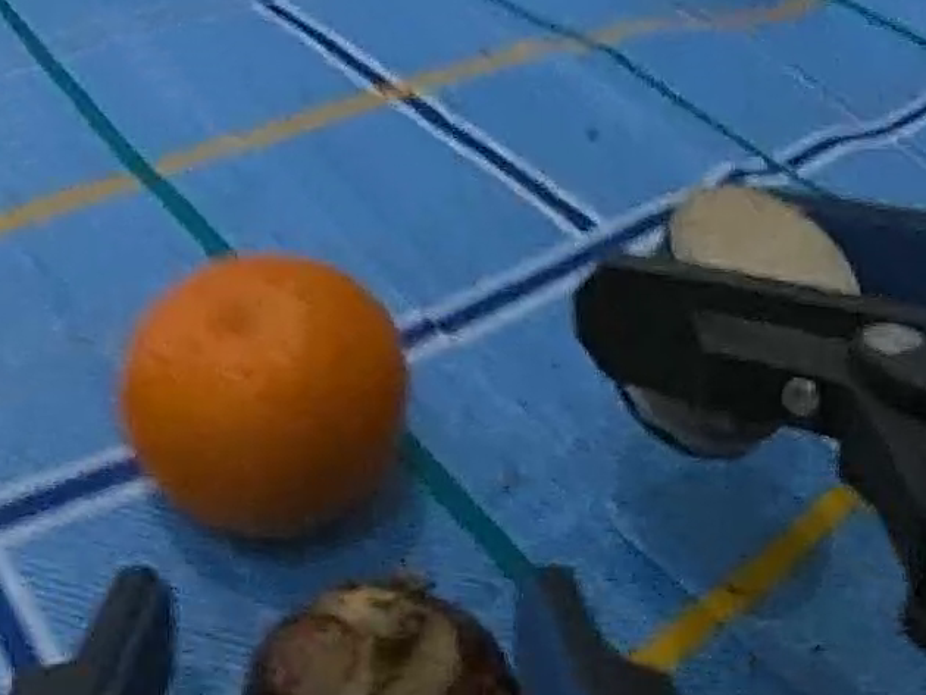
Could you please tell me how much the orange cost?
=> I'm afraid I can't tell the price of the orange from a photo.
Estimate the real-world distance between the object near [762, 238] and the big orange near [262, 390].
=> Going straight from the object near [762, 238] to the big orange near [262, 390] covers 0.080 meters.
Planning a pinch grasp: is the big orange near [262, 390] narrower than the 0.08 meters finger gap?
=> yes
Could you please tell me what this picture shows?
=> An orange sits on a blue cloth with coloured lines, with a dark round object with a pale top at the bottom edge and dark gripper parts around them.
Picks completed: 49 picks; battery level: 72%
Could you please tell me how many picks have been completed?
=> 49 picks
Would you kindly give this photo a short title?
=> Orange on a lined blue cloth
